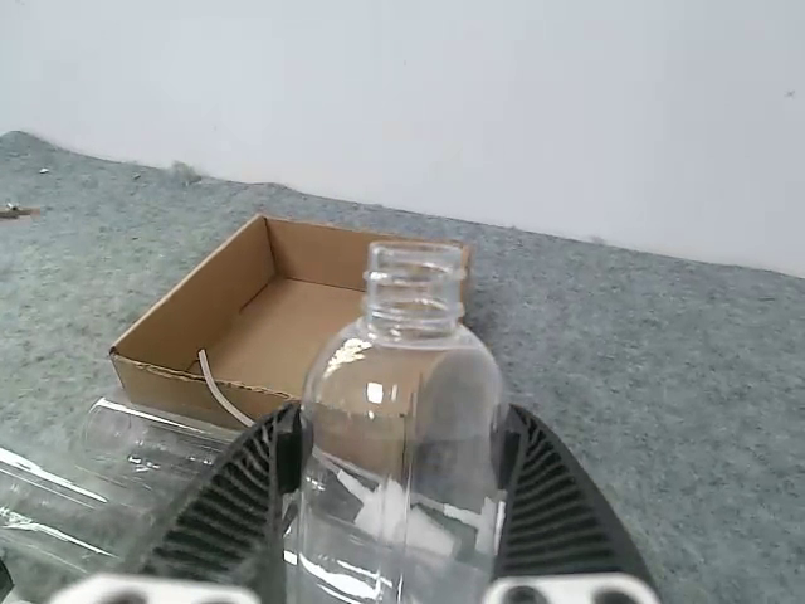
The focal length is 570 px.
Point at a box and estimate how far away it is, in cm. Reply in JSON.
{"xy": [283, 316], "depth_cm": 38.4}
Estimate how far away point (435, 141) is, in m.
0.47
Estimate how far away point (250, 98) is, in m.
0.51
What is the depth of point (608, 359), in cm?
35.4
